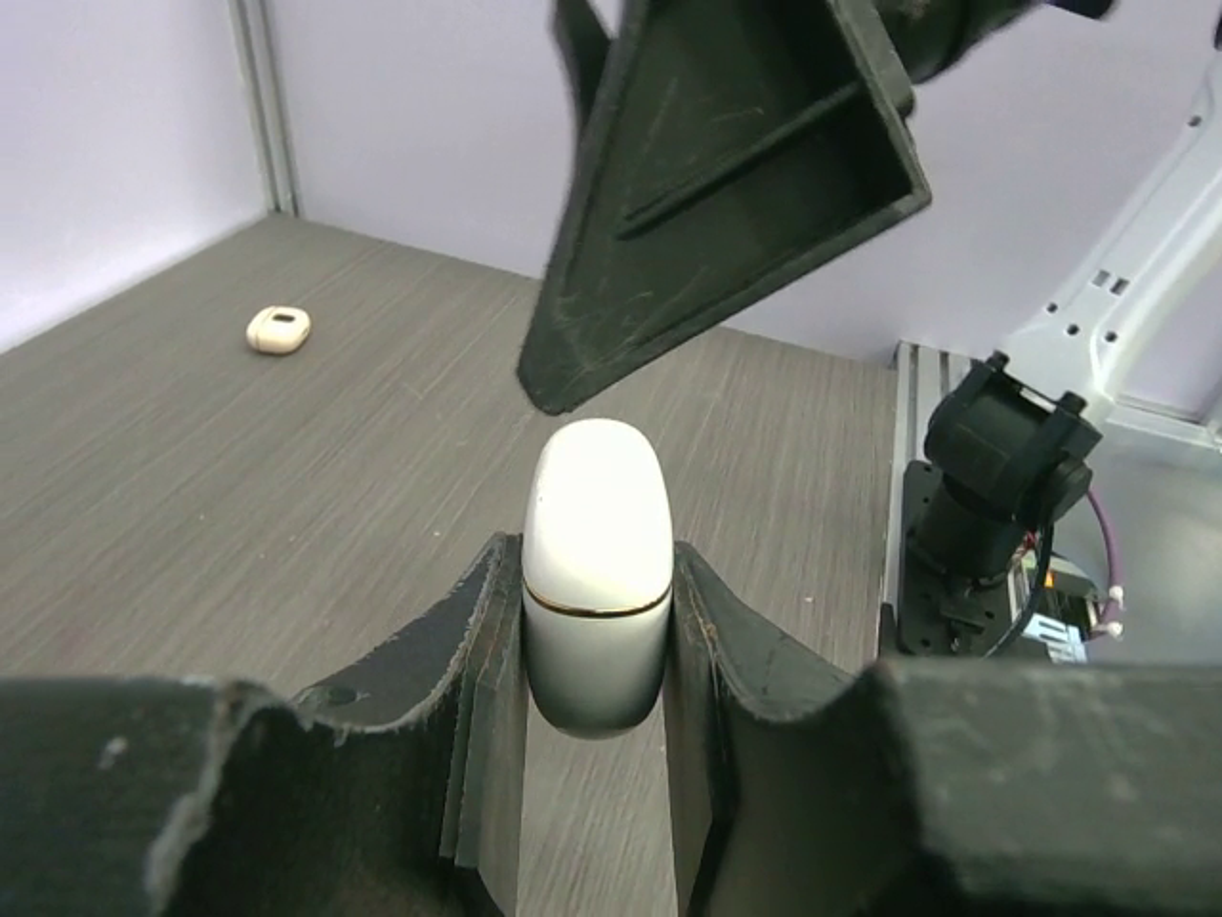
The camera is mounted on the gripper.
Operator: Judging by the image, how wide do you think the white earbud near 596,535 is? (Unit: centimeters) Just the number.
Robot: 2.2
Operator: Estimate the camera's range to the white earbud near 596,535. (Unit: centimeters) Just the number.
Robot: 11.0
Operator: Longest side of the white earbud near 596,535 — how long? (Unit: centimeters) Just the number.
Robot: 5.2
